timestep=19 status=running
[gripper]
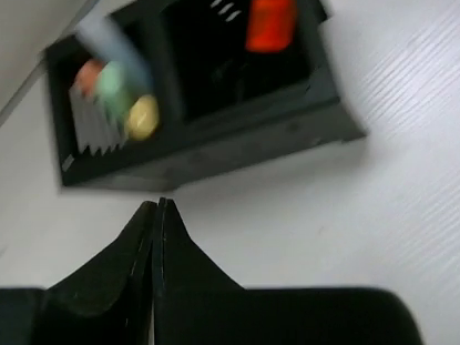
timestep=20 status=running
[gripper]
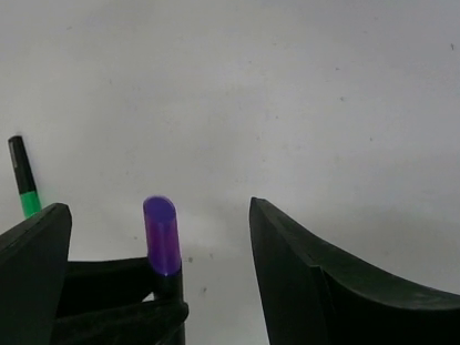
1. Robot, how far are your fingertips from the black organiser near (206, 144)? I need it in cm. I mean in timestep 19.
10.5
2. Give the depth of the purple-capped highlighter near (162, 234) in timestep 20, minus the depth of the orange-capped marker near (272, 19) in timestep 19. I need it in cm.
-5.9
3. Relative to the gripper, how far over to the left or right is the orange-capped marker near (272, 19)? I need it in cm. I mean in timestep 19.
right: 6.6
